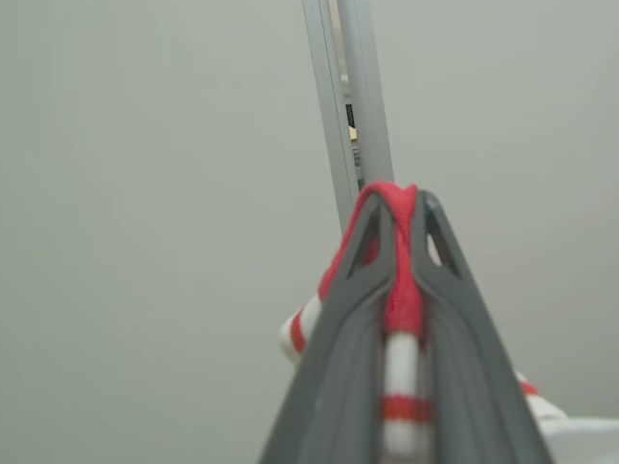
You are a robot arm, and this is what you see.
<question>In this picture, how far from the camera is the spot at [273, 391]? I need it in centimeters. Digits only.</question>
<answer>57.6</answer>
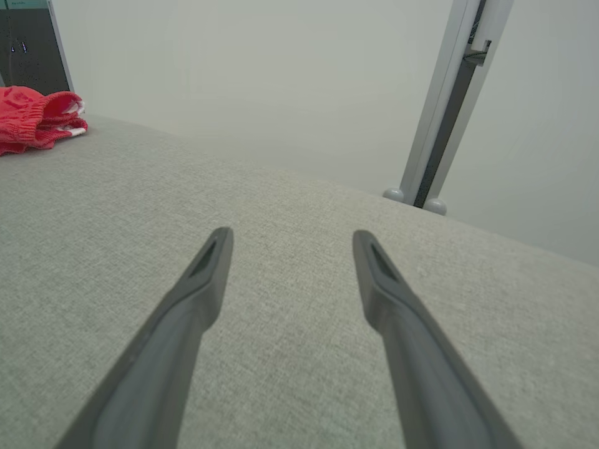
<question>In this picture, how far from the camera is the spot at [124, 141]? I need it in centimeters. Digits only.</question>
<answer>35.9</answer>
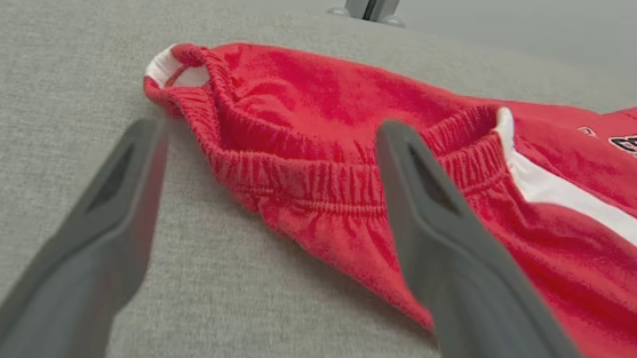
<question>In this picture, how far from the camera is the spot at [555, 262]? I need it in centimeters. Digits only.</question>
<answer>21.0</answer>
